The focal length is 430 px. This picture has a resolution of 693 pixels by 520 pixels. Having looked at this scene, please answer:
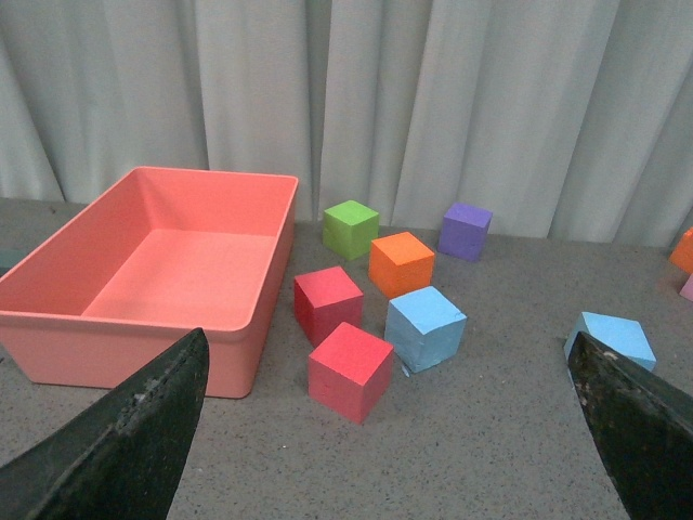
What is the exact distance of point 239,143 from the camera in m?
0.678

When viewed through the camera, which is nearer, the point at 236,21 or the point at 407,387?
the point at 407,387

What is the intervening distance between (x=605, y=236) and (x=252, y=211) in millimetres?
582

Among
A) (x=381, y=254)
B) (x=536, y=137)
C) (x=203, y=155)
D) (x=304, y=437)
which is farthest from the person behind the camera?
(x=203, y=155)

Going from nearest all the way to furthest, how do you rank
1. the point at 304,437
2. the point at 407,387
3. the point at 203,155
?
the point at 304,437 → the point at 407,387 → the point at 203,155

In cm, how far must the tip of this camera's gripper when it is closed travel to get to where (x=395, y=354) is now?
39.5

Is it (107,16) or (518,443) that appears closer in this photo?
(518,443)

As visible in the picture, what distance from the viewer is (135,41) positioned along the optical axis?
1.941 feet

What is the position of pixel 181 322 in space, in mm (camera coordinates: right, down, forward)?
(-194, 66, 510)

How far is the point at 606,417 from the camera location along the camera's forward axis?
0.086 meters

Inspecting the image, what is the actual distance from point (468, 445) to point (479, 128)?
459 millimetres

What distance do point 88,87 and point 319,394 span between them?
595mm

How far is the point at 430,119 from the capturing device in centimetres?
61.9

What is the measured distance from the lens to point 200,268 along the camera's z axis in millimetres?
602

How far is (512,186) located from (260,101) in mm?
410

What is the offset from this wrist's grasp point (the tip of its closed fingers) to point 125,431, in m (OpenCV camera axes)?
(-0.045, 0.008, -0.034)

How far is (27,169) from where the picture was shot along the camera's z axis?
0.716 m

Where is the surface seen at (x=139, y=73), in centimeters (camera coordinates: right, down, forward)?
(-29.5, -27.7, 61.3)

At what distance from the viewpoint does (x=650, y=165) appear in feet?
2.173

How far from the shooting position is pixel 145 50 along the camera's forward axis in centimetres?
60.0

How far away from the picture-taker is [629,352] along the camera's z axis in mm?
427

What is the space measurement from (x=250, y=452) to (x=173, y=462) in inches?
12.69

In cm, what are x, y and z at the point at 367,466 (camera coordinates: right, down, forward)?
(1.9, 17.3, 37.2)

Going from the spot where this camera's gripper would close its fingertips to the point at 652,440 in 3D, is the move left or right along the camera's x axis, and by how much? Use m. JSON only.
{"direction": "right", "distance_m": 0.044}

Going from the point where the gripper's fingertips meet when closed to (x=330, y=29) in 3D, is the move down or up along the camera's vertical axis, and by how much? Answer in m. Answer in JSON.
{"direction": "up", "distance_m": 0.325}

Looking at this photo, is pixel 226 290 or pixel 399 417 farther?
pixel 226 290

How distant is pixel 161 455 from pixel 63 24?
75.1cm
